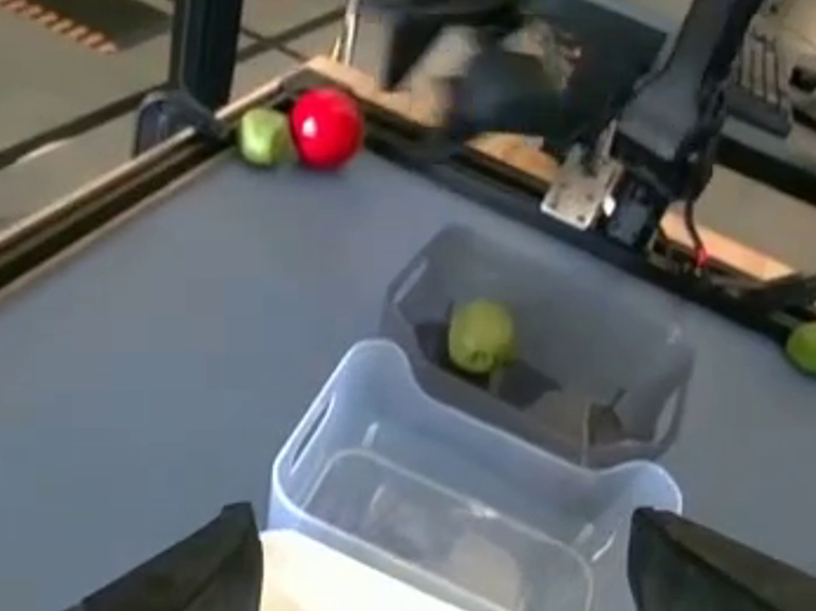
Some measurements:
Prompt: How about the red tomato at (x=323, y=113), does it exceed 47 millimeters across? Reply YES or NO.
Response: YES

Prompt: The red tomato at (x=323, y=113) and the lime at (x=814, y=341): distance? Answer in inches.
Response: 19.4 inches

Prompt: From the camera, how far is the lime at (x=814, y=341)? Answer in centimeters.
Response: 69.0 centimeters

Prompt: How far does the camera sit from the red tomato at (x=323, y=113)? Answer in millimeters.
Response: 687 millimeters

